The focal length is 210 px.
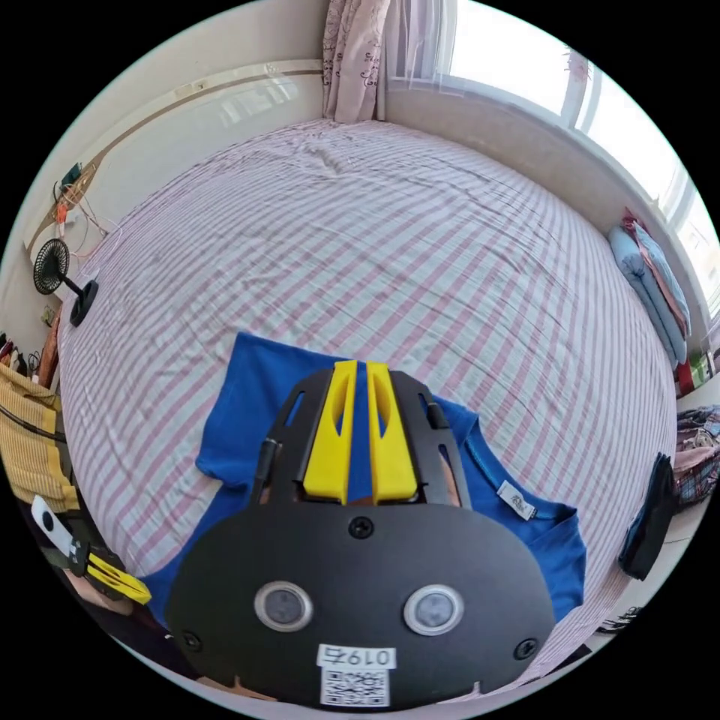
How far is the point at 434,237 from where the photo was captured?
42.9 centimetres

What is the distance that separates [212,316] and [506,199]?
3.433 feet

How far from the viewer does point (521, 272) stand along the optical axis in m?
0.394

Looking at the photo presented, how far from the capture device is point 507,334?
0.332 meters

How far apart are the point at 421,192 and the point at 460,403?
642mm

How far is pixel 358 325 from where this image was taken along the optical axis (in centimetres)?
35.0

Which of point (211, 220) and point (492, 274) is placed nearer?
point (492, 274)

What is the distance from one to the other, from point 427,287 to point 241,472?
0.435 meters

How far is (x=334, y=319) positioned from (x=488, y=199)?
2.400 feet

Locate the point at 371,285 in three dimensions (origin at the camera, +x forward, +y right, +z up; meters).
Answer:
(0.378, 0.016, 0.149)

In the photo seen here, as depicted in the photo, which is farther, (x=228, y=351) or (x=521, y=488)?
(x=228, y=351)

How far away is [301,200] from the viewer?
0.489 meters

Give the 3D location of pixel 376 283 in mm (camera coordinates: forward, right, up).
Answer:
(379, 25, 155)

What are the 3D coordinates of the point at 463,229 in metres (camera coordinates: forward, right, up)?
(0.444, 0.263, 0.351)

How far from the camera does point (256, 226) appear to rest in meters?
0.446

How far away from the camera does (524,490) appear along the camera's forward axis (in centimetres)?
23.2

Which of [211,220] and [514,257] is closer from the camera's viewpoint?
[514,257]

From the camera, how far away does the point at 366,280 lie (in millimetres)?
382

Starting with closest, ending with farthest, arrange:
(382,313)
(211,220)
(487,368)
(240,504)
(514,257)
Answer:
(240,504), (487,368), (382,313), (514,257), (211,220)

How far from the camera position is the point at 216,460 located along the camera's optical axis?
0.247 m

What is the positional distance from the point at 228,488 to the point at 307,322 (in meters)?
0.291

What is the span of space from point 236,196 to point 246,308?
564 mm

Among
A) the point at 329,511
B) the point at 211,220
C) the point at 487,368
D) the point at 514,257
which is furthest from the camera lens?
the point at 211,220
